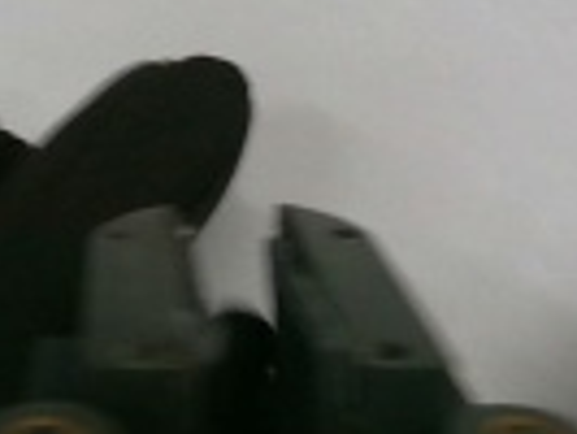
Quick one: the spot at pixel (149, 301) or the spot at pixel (449, 336), which is farther out from the camera? The spot at pixel (449, 336) is more distant.
For this image, determine the depth of the spot at pixel (214, 245). Depth: 0.158 m.
Guess how far the spot at pixel (297, 84) is from the lens. 0.174 m.
Tell me if the spot at pixel (514, 188) is beyond 0.3 m from the camera. (yes/no) No
Looking at this photo, what's the depth of the spot at pixel (366, 32)? That's 0.180 m.
